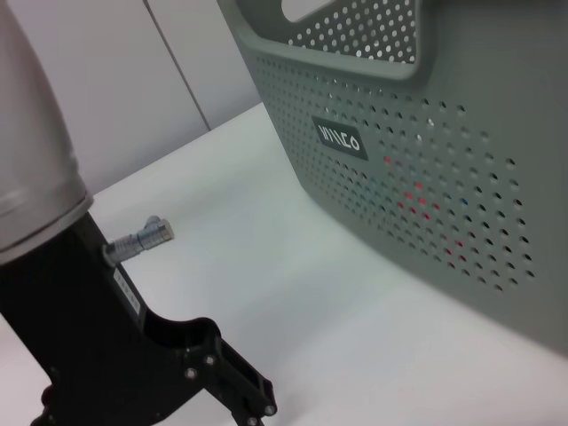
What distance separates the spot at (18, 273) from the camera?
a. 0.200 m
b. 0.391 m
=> a. 0.200 m
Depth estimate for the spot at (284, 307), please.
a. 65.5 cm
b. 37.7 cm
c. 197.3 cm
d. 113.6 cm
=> b. 37.7 cm
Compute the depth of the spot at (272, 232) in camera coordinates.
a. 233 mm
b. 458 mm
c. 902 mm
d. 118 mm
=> b. 458 mm
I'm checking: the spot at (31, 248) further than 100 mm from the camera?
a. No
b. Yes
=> b. Yes
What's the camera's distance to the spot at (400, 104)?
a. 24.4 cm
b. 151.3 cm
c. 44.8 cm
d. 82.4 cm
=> a. 24.4 cm
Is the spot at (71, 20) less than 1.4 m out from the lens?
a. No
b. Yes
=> b. Yes
